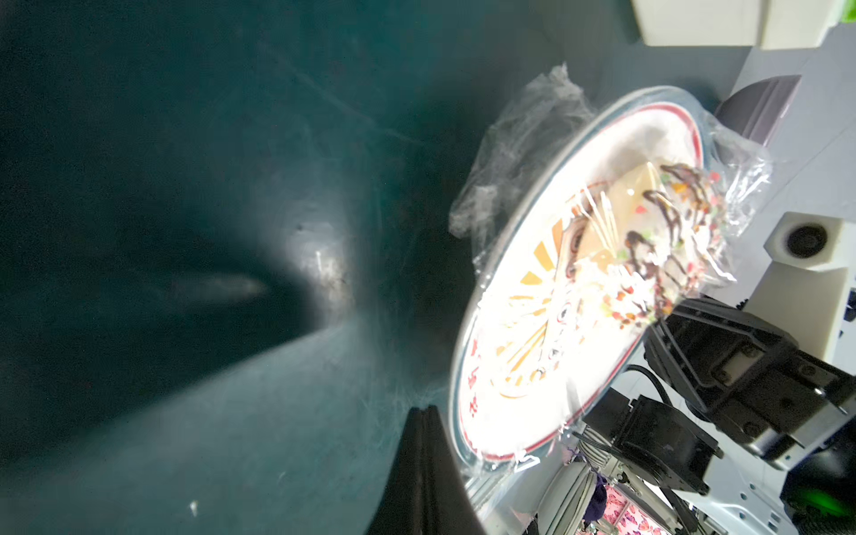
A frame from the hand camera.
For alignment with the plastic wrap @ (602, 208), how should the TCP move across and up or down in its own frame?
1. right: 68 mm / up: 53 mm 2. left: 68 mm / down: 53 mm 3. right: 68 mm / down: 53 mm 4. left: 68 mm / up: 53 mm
1
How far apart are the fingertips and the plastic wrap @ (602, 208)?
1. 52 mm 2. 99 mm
2
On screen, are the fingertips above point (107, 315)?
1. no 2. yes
1
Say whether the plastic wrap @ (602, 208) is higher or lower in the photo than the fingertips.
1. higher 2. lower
1
